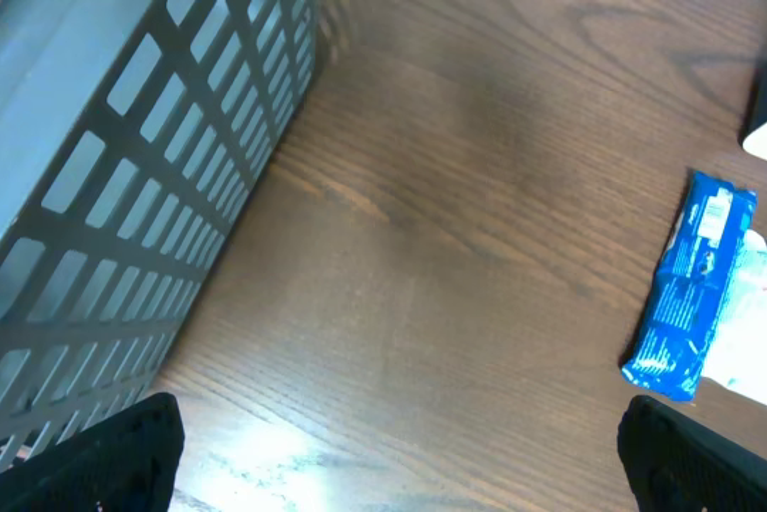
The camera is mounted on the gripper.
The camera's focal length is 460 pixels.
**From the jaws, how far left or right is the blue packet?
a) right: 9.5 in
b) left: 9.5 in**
a) right: 9.5 in

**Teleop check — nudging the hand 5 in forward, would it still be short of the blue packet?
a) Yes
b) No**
a) Yes

